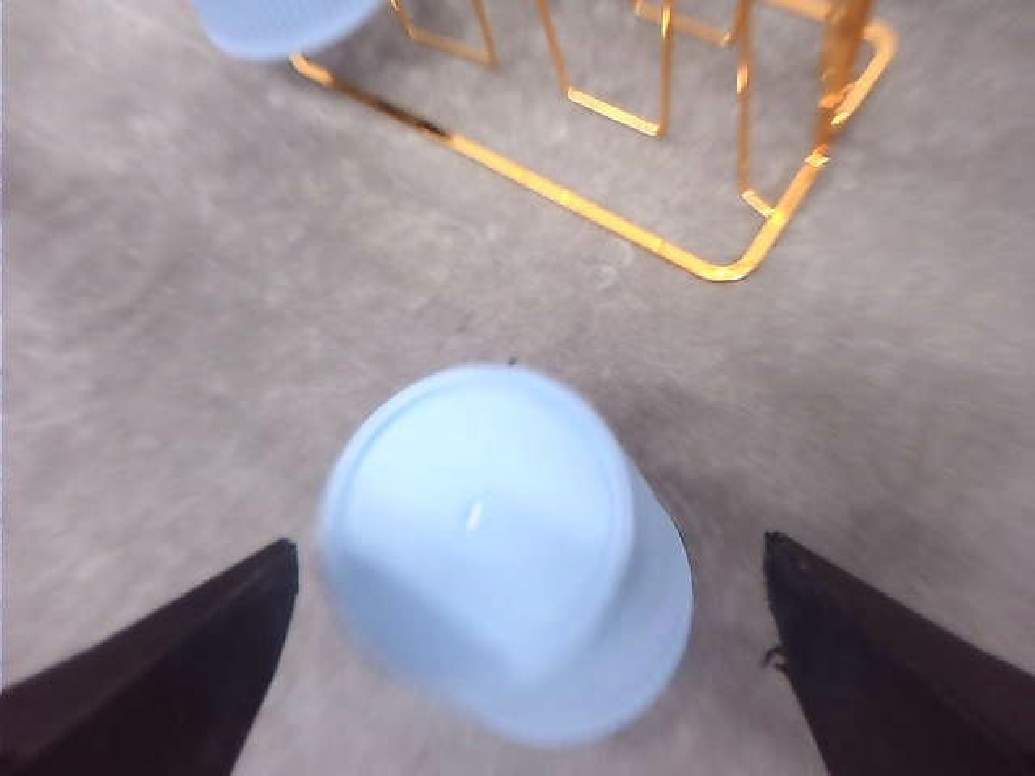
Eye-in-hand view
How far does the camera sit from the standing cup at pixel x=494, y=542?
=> 124 mm.
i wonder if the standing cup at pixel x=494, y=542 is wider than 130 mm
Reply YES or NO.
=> NO
